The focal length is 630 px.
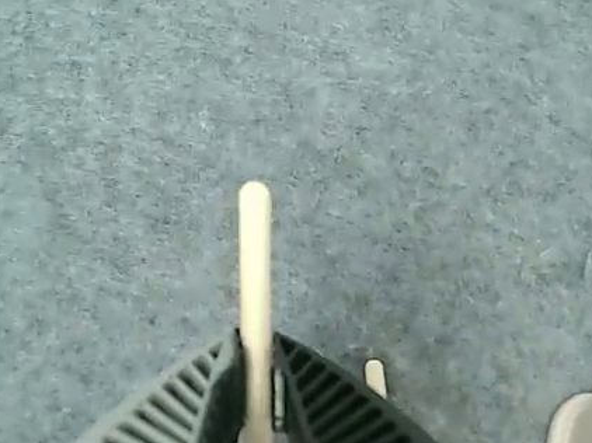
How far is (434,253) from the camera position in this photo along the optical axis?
0.750 ft

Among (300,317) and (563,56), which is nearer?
(300,317)

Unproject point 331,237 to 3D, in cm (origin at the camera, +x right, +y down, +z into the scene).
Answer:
(1.3, 0.6, 22.4)

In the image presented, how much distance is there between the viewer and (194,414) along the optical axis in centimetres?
10.0

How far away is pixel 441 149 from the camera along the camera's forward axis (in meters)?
0.251

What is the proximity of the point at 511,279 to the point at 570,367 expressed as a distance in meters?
0.037

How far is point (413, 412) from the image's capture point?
0.199 m

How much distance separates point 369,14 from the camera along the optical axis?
279mm

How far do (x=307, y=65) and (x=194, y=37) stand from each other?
0.046 metres

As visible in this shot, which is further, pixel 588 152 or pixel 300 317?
pixel 588 152

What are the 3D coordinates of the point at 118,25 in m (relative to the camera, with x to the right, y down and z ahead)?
(-0.068, -0.075, 0.252)

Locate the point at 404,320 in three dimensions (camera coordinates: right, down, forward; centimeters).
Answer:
(3.7, 3.4, 21.4)

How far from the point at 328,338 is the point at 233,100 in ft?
0.326

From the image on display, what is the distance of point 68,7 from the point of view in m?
0.253

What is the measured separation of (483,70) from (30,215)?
190mm

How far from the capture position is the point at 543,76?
0.916 feet

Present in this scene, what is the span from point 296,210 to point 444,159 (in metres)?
0.065

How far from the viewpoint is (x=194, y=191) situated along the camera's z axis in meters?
0.223

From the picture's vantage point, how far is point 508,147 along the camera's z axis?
0.843ft

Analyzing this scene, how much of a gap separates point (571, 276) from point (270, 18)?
0.158 metres

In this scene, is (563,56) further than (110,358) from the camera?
Yes
